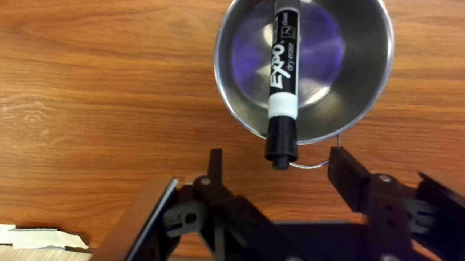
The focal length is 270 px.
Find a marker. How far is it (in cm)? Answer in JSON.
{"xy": [283, 103], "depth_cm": 13.3}
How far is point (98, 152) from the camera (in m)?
0.249
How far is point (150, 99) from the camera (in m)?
0.230
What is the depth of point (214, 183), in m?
0.117
